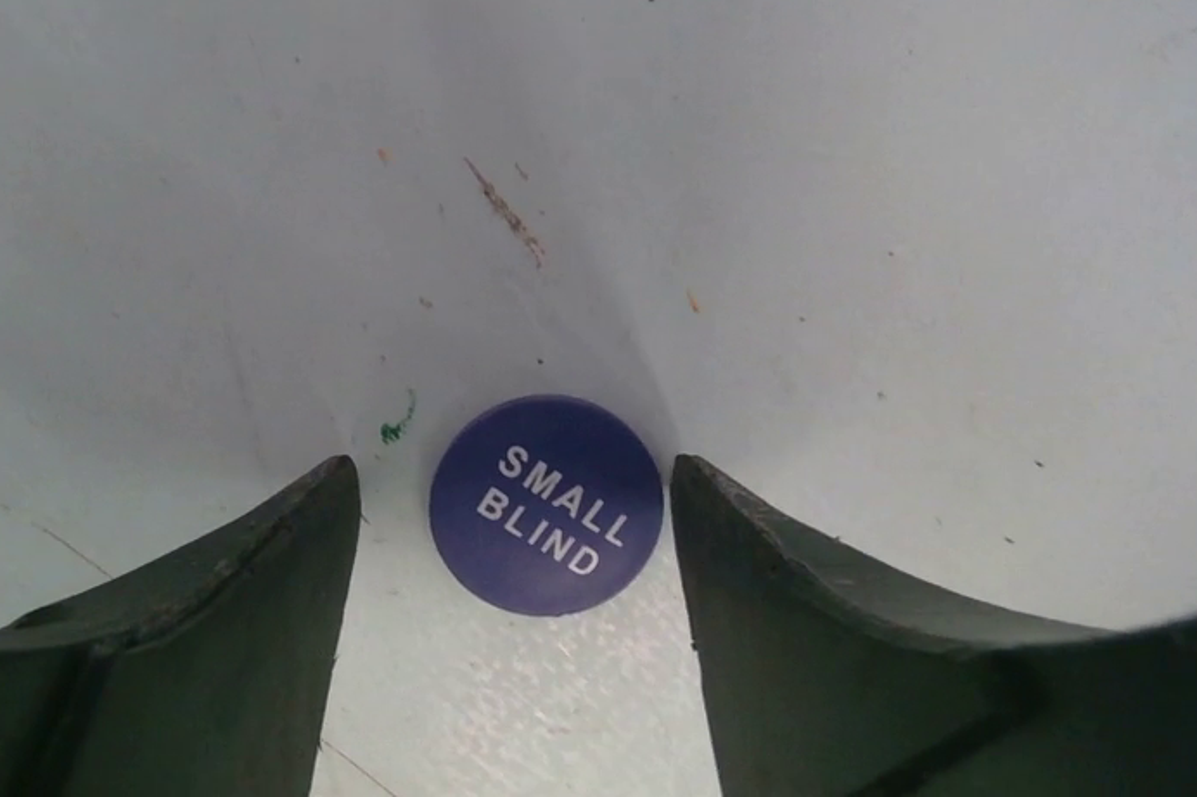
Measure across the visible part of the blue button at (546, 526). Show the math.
Real size ≈ 4.7 cm
Edge pixels: (546, 396), (546, 614)
Apparent size = 614 - 396 = 218 px
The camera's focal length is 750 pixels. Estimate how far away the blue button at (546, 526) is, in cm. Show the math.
Distance = focal length × real size / apparent size = 750 × 4.7 / 218 = 16.2 cm
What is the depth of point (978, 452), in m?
0.153
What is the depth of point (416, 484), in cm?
15.3
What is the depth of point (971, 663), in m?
0.050
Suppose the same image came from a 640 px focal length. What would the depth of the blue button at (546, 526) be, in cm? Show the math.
Distance = focal length × real size / apparent size = 640 × 4.7 / 218 = 13.8 cm
